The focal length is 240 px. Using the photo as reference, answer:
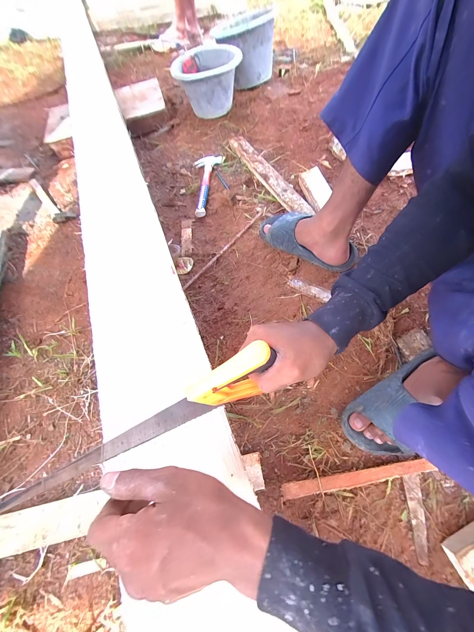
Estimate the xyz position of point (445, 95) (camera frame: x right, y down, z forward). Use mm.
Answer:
(282, -298, 327)

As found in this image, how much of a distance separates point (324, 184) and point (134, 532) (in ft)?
2.696

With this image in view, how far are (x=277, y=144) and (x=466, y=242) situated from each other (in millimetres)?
838

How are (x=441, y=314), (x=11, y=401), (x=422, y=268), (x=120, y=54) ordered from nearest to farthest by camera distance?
(x=422, y=268) < (x=441, y=314) < (x=11, y=401) < (x=120, y=54)

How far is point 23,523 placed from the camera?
1.343ft

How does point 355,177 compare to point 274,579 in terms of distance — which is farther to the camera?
point 355,177

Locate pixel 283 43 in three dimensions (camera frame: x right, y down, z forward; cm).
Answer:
(28.8, -170.4, 151.4)

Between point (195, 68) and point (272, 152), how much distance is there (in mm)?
537

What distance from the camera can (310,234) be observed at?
1.812 ft

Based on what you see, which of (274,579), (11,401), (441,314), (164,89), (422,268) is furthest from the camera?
(164,89)

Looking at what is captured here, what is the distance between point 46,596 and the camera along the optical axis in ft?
1.245

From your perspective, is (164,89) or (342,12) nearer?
(164,89)

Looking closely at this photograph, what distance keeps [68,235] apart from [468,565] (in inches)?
46.36

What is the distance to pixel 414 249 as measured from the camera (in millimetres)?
265

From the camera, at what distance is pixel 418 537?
0.391m

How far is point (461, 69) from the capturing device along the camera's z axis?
0.310 metres

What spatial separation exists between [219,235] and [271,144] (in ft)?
1.497

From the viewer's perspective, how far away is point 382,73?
370 millimetres

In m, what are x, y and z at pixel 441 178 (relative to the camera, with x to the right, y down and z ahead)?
(0.231, -0.155, 0.273)

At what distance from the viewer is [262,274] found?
64.1 cm

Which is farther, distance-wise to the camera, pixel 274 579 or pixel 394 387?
pixel 394 387

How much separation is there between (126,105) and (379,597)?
1.470 metres

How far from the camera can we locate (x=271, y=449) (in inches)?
18.26
